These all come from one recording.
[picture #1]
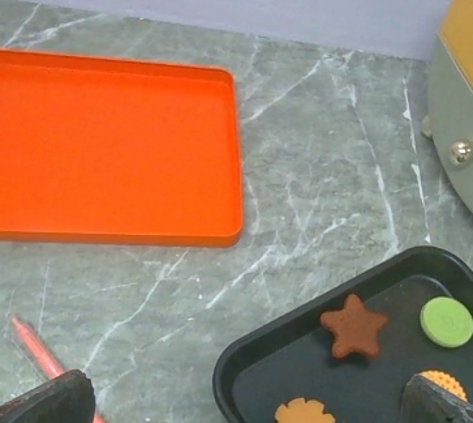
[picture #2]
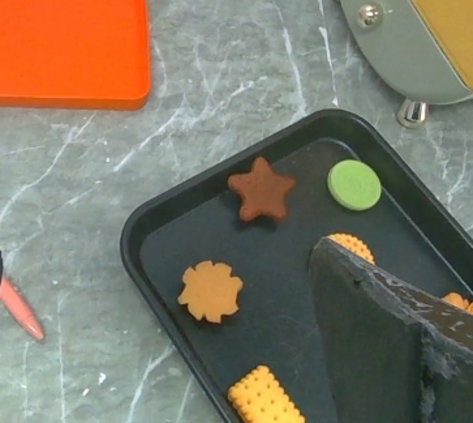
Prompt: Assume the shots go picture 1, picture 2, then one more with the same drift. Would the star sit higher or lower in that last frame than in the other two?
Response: higher

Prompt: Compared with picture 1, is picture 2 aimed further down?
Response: yes

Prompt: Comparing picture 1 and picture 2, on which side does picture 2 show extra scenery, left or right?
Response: right

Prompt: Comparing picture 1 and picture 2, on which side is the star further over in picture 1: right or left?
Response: right

